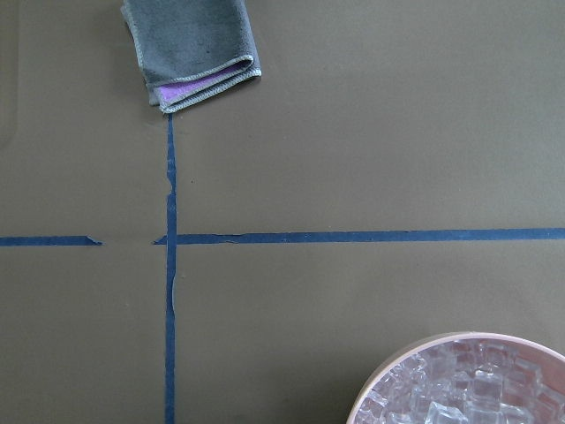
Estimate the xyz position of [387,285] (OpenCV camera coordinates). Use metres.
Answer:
(0.098, 0.071, 0.385)

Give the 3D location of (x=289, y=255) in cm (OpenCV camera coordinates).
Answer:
(0.5, 4.4, 39.7)

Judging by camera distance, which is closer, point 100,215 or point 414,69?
point 414,69

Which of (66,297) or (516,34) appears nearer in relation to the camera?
(516,34)

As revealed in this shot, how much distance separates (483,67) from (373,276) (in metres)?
0.223

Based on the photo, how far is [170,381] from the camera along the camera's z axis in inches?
15.88

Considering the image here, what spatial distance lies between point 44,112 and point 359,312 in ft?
1.271

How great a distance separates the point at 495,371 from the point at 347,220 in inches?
6.84

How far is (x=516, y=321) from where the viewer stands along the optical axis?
14.58 inches

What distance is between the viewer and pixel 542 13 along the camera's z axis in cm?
38.3

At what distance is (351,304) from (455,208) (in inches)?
5.19

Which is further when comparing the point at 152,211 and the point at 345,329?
the point at 152,211

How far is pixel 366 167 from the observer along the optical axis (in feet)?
1.292

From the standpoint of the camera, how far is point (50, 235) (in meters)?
0.427

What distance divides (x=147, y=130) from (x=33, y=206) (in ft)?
0.484

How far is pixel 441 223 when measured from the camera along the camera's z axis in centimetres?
38.3

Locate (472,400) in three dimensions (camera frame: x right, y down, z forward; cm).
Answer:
(14.8, 14.9, 31.9)

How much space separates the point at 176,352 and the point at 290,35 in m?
0.336

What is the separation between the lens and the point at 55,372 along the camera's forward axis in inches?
16.44

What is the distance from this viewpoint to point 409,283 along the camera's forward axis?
383 millimetres

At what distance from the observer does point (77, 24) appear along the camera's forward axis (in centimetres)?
43.8
